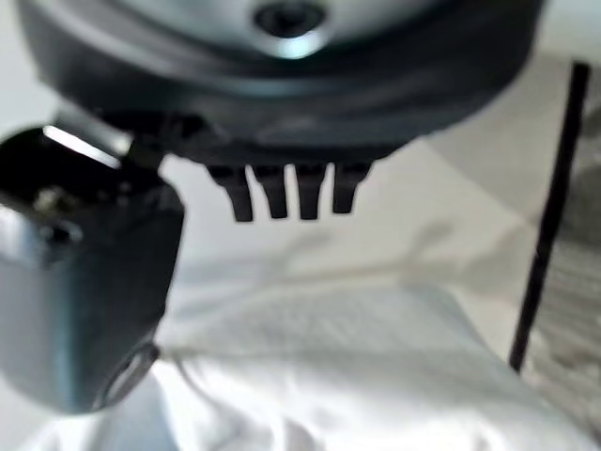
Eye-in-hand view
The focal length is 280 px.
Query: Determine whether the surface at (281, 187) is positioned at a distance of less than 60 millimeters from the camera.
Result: No
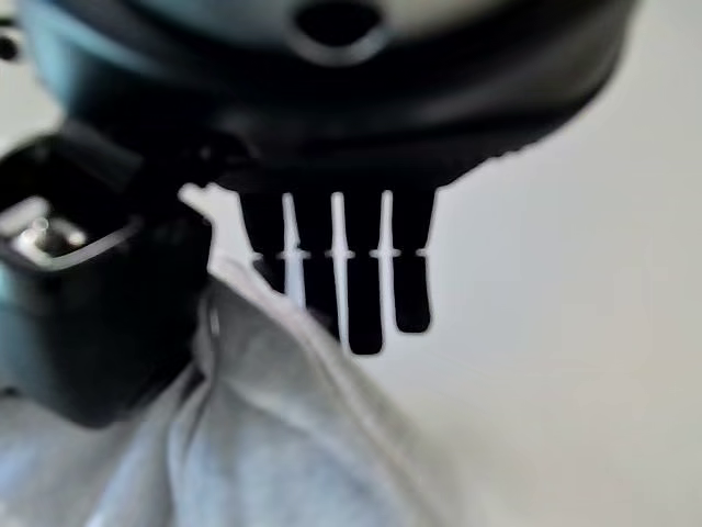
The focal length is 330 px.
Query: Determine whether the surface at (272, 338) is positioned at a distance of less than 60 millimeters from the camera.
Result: No
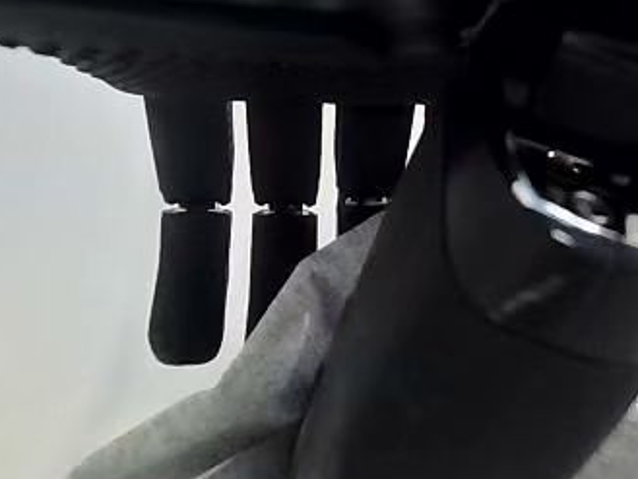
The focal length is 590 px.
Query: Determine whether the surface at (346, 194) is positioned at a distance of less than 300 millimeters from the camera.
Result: Yes
